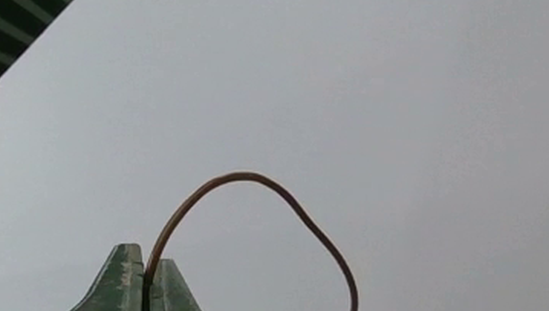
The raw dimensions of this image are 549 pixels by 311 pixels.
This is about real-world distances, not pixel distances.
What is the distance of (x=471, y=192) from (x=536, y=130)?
0.264ft

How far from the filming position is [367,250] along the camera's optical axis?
0.665m

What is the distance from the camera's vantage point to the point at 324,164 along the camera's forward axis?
663 mm

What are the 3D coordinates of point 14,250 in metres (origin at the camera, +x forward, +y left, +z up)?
(0.645, 0.268, -0.098)

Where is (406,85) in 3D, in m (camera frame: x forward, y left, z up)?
(0.665, -0.121, 0.066)

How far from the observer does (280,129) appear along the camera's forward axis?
0.661 metres

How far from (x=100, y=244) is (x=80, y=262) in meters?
0.028

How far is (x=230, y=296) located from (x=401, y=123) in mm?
235

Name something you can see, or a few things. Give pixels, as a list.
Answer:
- thin dark cable [240, 176]

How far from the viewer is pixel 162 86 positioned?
65.5 cm

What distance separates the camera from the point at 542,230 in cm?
67.3

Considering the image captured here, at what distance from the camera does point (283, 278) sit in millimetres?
660

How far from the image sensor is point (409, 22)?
0.665 metres

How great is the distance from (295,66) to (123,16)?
0.179 m

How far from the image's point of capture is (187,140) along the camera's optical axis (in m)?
0.656
